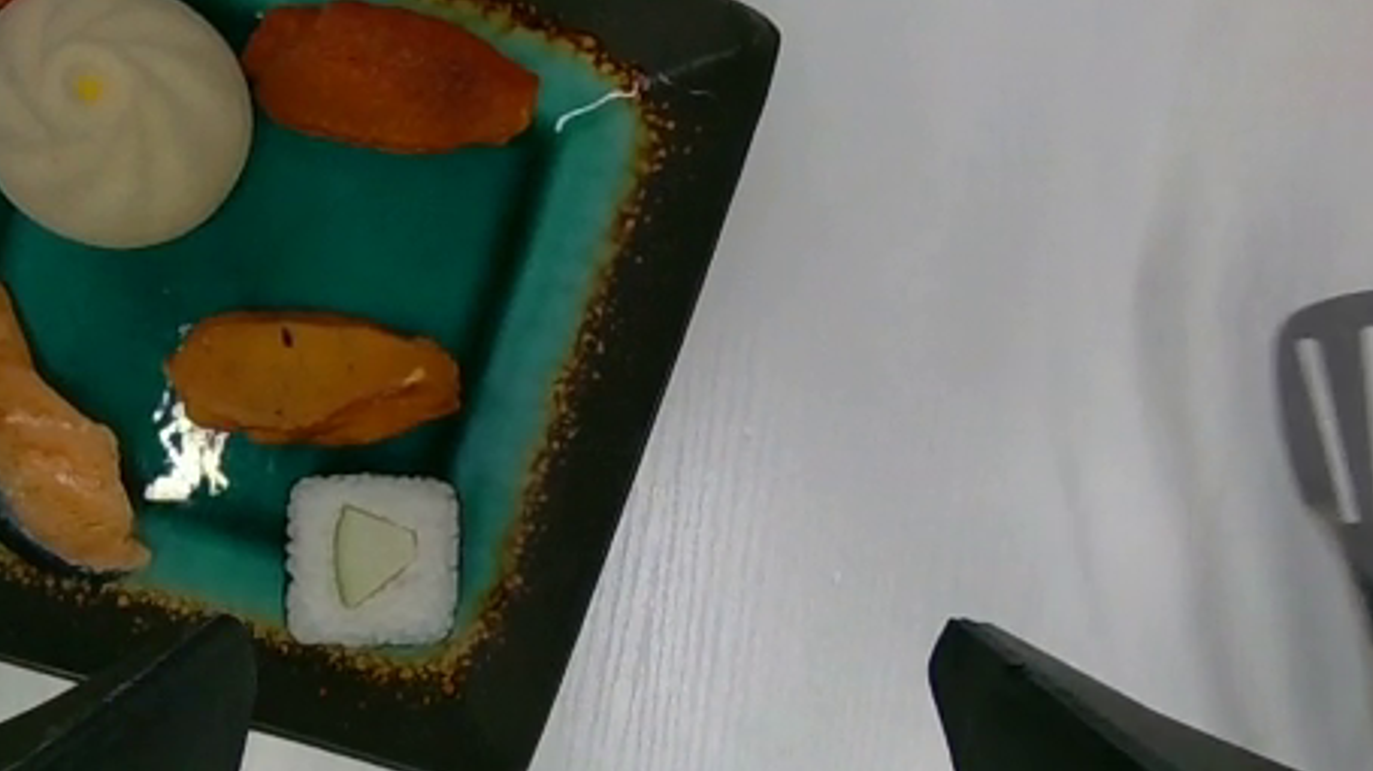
(1) depth of the food at pixel (379, 77)
1) 0.129 metres 2) 1.202 metres 3) 0.572 metres 4) 0.272 metres
Solution: 4
(2) What would a ruler say the food at pixel (379, 77) is, lengthwise?
1) 0.127 metres 2) 0.035 metres 3) 0.067 metres 4) 0.241 metres
Solution: 3
(3) Give your best guess for how wide the food at pixel (379, 77) is.
1) 0.031 metres 2) 0.227 metres 3) 0.060 metres 4) 0.117 metres
Solution: 1
